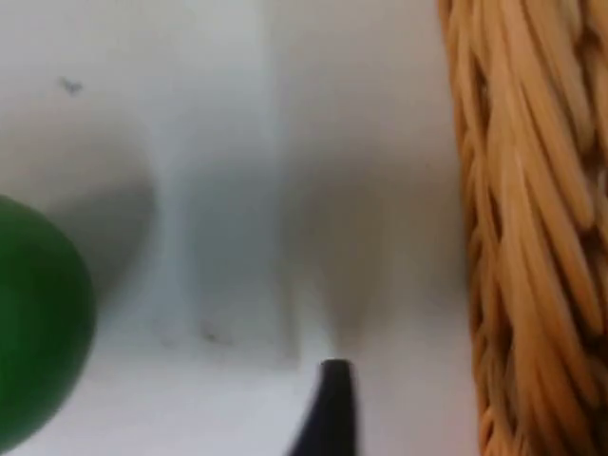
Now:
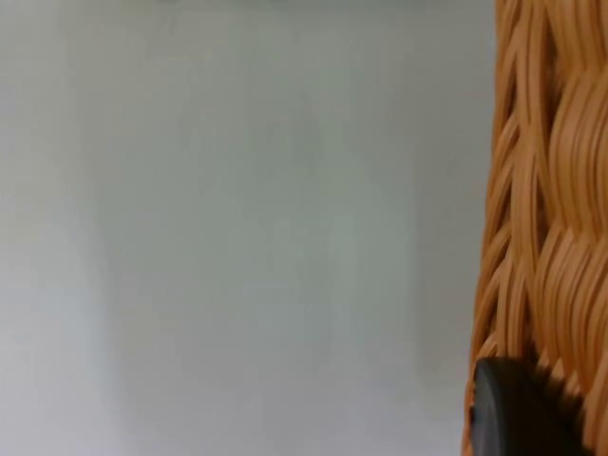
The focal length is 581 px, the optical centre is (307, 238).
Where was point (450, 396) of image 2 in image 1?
out of view
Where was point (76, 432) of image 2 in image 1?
out of view
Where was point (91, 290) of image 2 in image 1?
out of view
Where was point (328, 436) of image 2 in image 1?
out of view
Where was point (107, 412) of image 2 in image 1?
out of view
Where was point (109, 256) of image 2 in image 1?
out of view
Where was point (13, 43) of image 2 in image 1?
out of view
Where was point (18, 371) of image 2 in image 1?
out of view
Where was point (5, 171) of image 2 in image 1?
out of view
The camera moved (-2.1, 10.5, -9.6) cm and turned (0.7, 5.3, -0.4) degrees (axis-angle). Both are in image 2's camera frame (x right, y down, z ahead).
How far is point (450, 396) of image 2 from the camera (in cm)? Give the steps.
Match in image 1: out of view, so can't triangulate
Depth by eye ≈ 29.7 cm
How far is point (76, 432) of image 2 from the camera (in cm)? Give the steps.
Match in image 1: out of view, so can't triangulate
Depth by eye ≈ 22.9 cm
